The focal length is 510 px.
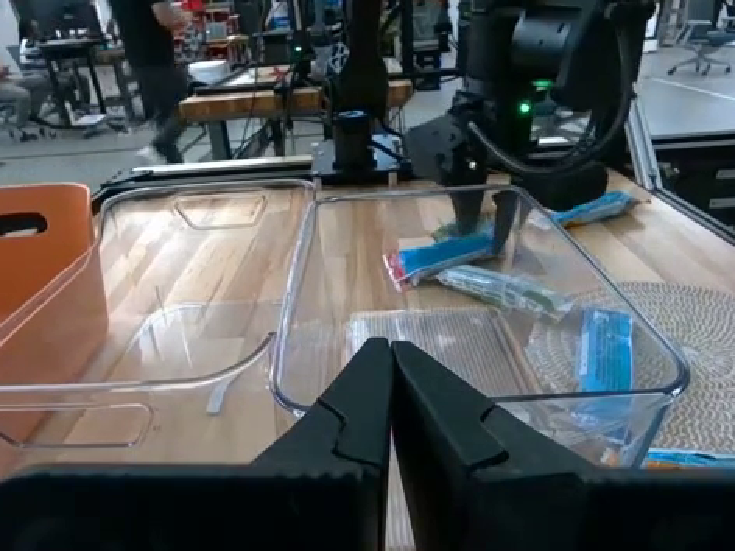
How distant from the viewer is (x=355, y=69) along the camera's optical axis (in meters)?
0.64

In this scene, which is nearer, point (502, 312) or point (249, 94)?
point (502, 312)

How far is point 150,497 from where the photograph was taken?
0.03 metres

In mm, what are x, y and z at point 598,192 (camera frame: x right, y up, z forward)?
(184, 66, 407)

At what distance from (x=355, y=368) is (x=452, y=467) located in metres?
0.03

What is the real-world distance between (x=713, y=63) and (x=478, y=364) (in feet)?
15.18

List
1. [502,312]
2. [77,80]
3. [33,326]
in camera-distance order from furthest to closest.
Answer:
[77,80] > [502,312] > [33,326]

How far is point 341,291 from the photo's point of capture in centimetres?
45.6

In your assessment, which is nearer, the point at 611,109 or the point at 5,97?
the point at 611,109

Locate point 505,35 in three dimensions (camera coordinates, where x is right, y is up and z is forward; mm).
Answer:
(100, 175, 368)

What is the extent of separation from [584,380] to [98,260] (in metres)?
0.35

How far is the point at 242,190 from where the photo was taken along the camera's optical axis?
2.378 ft

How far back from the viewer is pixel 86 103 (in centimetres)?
317.3

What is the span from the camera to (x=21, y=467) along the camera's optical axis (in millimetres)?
292

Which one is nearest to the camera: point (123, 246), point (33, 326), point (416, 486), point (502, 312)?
point (416, 486)

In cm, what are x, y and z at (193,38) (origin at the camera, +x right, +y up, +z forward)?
(-110.4, 150.6, 315.9)

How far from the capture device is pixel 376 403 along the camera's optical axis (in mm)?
74

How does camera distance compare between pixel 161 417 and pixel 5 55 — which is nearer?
pixel 161 417

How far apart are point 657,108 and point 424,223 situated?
3.04m

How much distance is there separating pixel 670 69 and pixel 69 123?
4342mm

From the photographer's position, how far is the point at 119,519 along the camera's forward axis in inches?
1.31

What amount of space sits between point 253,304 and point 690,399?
33.2 cm

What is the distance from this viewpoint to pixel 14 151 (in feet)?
10.01
